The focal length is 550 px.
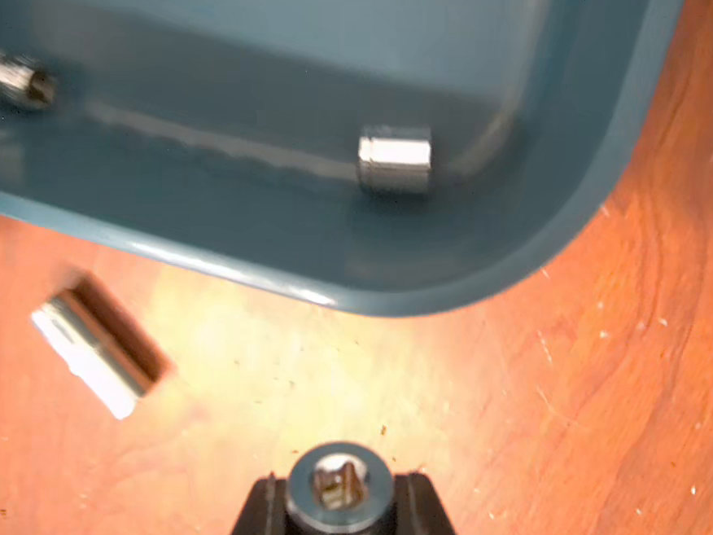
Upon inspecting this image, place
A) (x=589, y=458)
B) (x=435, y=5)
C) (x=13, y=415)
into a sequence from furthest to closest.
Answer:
(x=13, y=415) > (x=589, y=458) > (x=435, y=5)

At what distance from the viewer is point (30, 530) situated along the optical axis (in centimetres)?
20.4

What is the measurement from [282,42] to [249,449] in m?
0.117

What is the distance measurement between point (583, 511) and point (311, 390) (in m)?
0.085

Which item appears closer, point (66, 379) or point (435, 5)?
point (435, 5)

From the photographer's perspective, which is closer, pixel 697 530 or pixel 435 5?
pixel 435 5

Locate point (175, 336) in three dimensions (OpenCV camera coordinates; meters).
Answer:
(-0.055, 0.019, 0.170)

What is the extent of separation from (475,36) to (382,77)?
27 mm

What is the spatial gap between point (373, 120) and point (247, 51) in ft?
0.131

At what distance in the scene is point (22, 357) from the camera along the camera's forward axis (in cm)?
18.0

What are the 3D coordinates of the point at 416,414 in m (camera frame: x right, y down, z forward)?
(0.018, 0.039, 0.167)

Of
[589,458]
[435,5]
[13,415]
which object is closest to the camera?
[435,5]

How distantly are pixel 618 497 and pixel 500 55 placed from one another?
0.121 m

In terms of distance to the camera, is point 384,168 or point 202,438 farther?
point 202,438

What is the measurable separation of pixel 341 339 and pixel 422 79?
0.238 ft

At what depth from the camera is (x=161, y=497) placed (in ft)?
0.626

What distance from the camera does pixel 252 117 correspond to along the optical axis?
15.3 centimetres

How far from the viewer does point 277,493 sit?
0.076 metres

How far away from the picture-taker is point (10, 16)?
15.1 cm

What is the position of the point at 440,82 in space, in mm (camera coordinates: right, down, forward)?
(23, -47, 144)

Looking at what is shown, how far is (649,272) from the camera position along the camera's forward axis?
0.142 metres

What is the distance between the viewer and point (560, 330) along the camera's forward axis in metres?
0.151

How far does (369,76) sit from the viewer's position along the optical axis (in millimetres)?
145
